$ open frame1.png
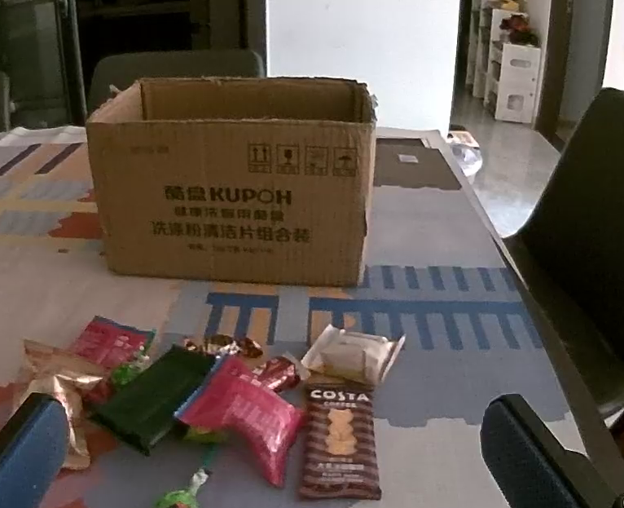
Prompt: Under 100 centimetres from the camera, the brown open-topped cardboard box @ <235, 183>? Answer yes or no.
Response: Yes

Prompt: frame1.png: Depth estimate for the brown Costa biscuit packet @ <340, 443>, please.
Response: Its depth is about 29.2 centimetres.

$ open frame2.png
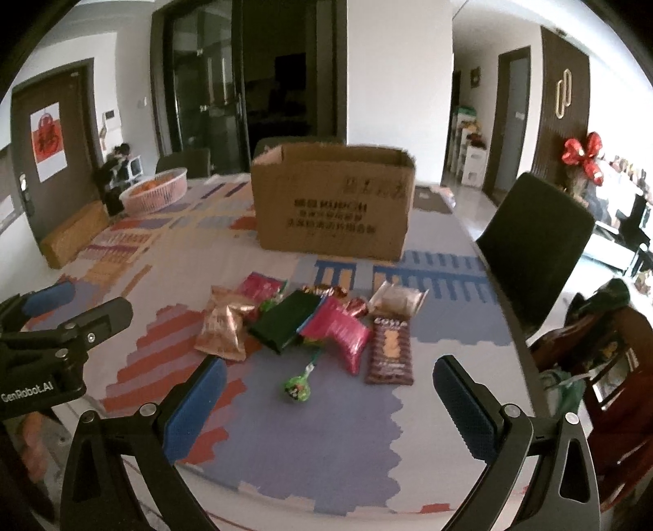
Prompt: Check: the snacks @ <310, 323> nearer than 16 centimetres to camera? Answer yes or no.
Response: No

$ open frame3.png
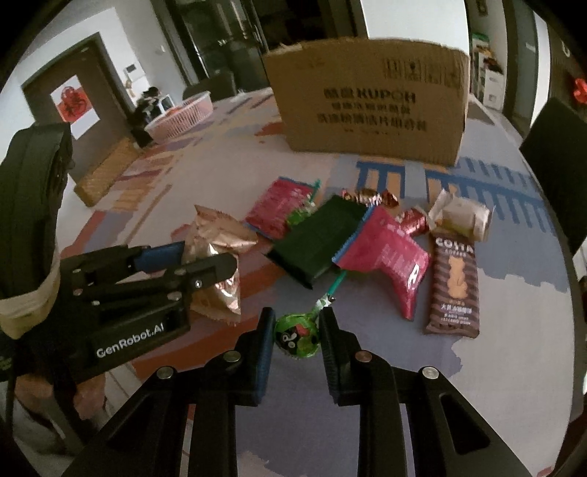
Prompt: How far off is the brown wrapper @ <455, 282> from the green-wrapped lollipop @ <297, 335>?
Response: My estimate is 12.9 centimetres.

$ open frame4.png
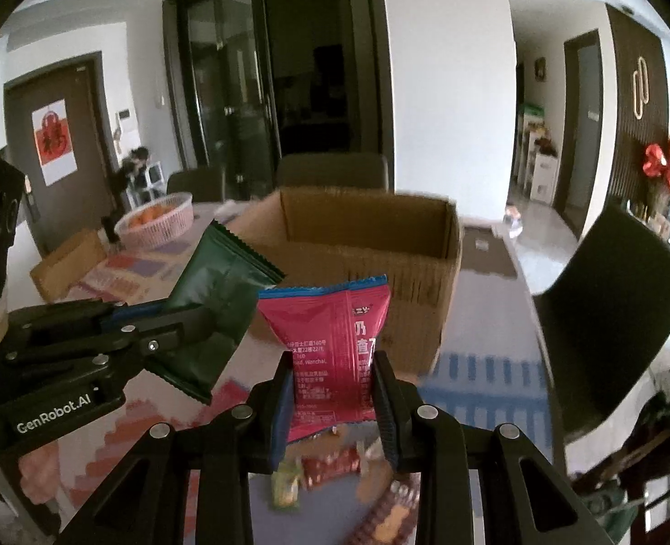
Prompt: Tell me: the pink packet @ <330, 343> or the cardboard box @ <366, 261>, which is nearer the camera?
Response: It's the pink packet.

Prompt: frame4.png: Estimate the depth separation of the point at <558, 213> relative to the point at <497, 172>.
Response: Around 130.5 centimetres, I think.

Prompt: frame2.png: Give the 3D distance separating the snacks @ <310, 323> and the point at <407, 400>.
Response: Approximately 12.4 centimetres.

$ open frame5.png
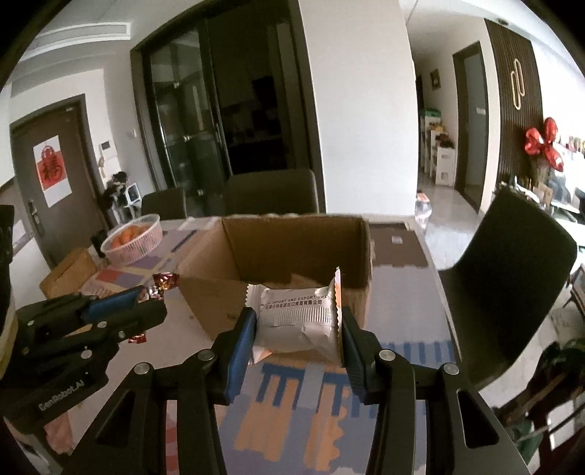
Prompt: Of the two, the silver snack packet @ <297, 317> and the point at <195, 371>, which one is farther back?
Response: Looks like the silver snack packet @ <297, 317>.

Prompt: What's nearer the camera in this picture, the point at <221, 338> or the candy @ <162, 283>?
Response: Pretty sure it's the point at <221, 338>.

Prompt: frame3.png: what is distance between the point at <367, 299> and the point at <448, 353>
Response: The distance is about 7.8 centimetres.

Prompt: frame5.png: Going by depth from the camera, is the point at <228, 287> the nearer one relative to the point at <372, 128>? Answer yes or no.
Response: Yes

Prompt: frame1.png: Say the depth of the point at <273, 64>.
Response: 152.4 centimetres or so.

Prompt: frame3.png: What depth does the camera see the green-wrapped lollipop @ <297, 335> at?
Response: Maybe 10.7 centimetres.

